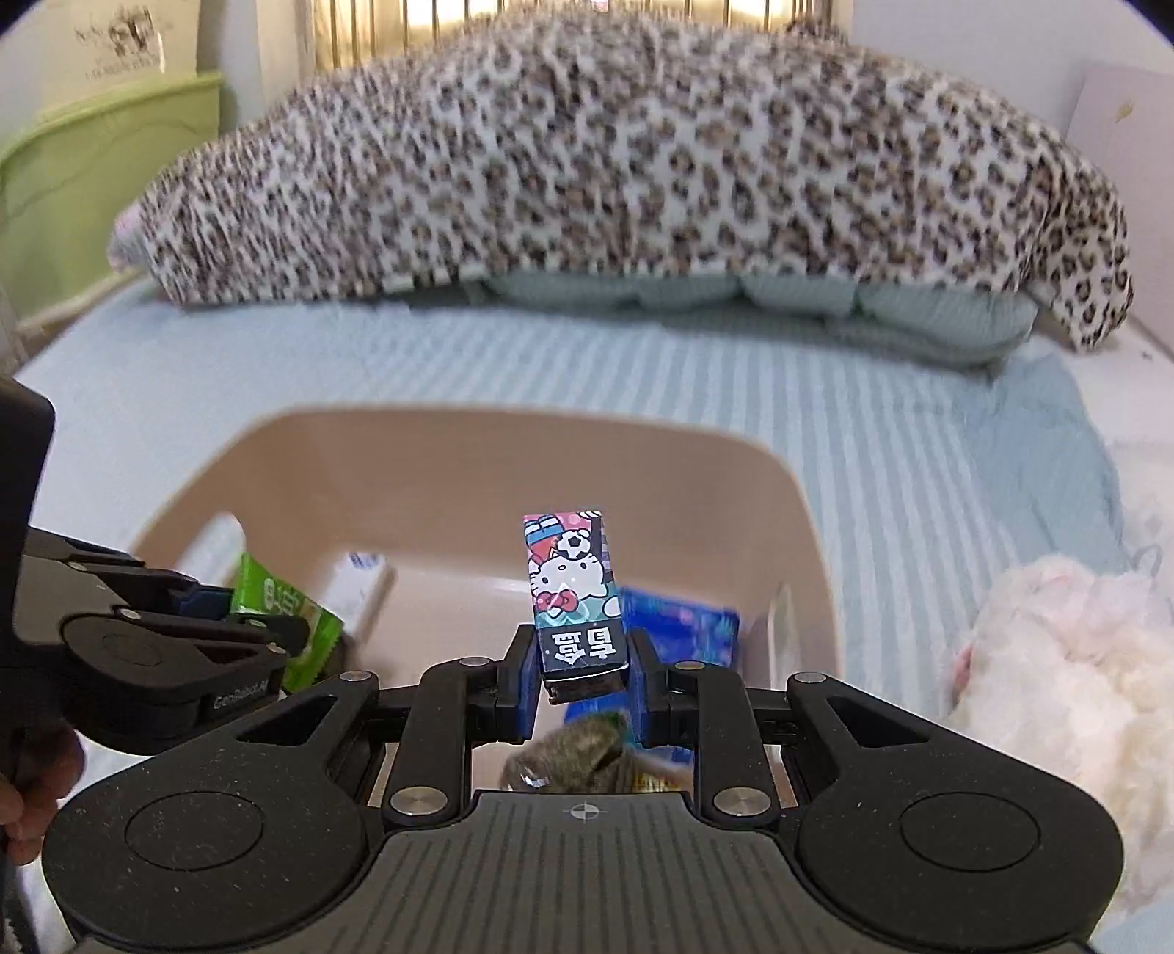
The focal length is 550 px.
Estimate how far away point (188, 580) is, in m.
0.176
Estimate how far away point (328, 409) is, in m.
0.274
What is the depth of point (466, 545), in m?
0.319
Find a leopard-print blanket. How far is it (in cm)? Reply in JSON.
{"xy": [556, 137], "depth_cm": 45.4}
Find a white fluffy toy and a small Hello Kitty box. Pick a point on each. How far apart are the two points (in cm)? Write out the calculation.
White fluffy toy: at (1041, 693), depth ≈ 14.0 cm
Small Hello Kitty box: at (572, 584), depth ≈ 13.0 cm
Gap across the image ≈ 17.6 cm
Depth gap = 14.0 - 13.0 = 1.0 cm
Straight-line distance = sqrt(gap across the image^2 + depth gap^2) = sqrt(17.6^2 + 1.0^2) = 17.6 cm
